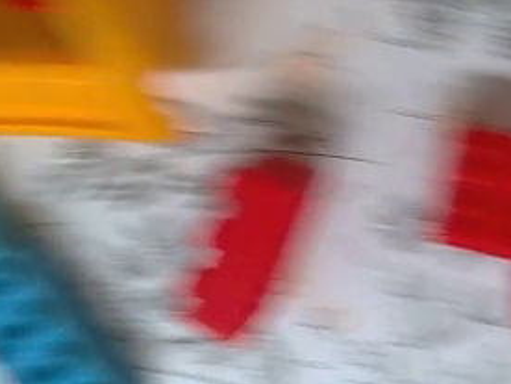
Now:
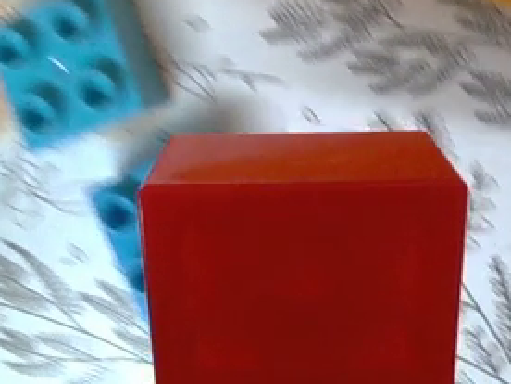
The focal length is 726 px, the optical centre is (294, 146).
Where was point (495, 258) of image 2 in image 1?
hidden
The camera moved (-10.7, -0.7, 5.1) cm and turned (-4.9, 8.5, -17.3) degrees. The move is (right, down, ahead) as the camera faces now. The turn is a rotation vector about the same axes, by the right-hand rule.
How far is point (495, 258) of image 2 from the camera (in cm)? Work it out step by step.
Match in image 1: hidden, so can't triangulate
Estimated depth ≈ 17.7 cm
